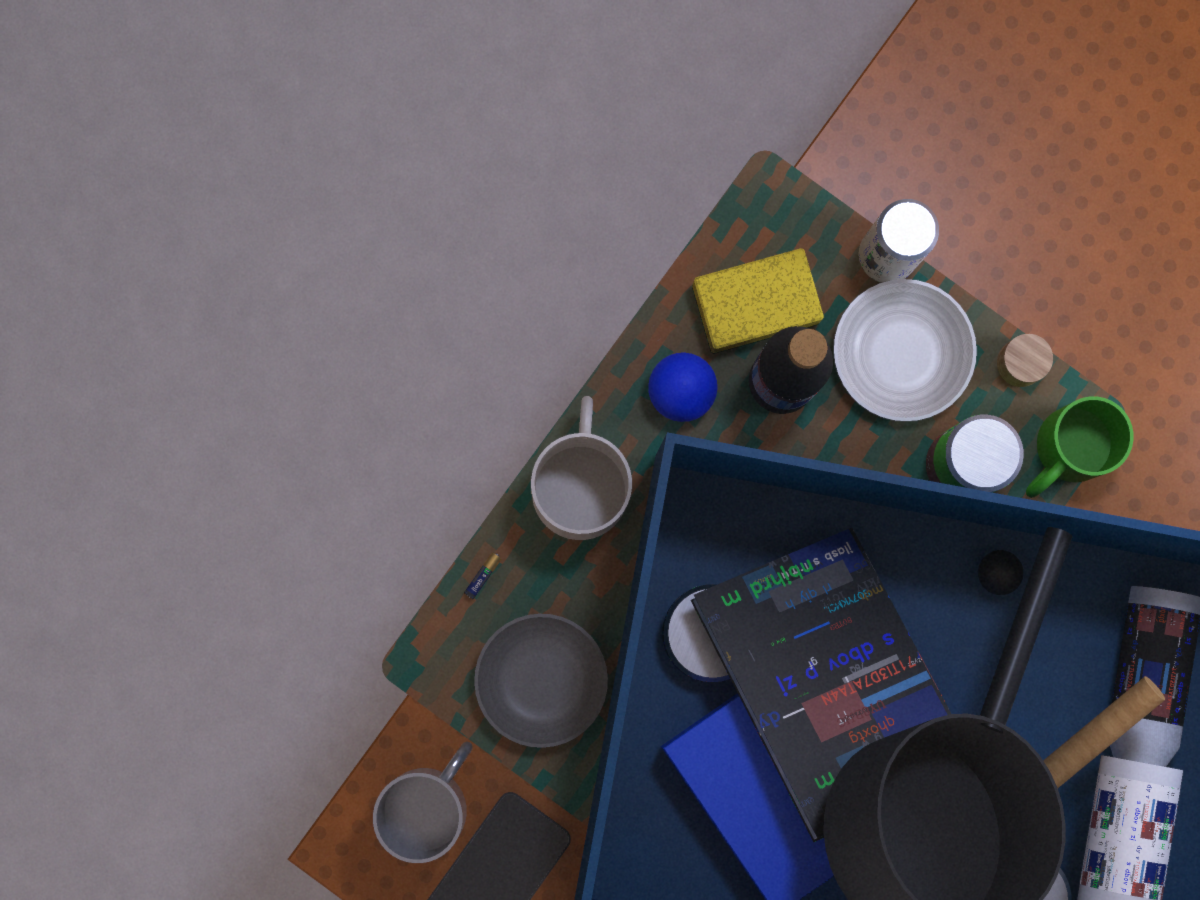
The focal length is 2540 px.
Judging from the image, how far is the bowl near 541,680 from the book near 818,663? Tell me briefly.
Somewhere around 0.8 ft.
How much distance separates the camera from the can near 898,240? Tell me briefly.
It's roughly 7.0 ft from the lens.
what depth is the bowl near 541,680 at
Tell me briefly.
Estimated at 7.3 ft.
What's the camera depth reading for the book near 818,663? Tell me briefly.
The depth is 7.1 ft.
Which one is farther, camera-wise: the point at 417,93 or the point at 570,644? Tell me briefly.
The farther one is the point at 417,93.
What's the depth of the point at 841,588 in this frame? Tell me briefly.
Roughly 7.2 ft from the viewpoint.
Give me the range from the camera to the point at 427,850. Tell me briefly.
7.3 ft.
